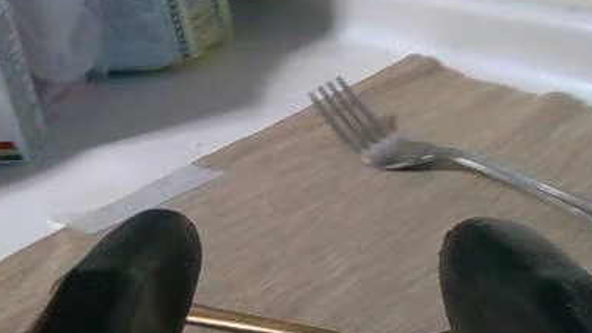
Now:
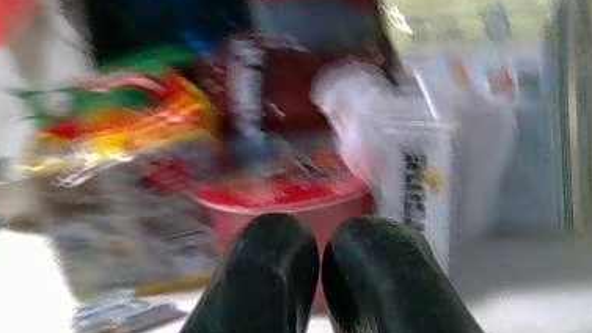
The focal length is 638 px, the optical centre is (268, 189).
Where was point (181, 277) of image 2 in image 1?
out of view
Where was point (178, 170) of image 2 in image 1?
out of view
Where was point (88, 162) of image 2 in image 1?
out of view
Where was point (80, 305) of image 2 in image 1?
out of view
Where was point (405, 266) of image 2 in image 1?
on the gripper
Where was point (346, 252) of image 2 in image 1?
on the gripper
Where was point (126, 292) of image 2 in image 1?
out of view
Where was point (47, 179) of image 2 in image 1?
out of view
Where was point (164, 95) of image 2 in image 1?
out of view
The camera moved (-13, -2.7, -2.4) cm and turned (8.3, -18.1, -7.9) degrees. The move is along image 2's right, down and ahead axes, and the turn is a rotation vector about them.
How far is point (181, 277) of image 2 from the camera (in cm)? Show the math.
In image 1: out of view, so can't triangulate
Depth ≈ 45.3 cm
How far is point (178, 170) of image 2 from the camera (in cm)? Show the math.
In image 1: out of view, so can't triangulate
Depth ≈ 42.9 cm
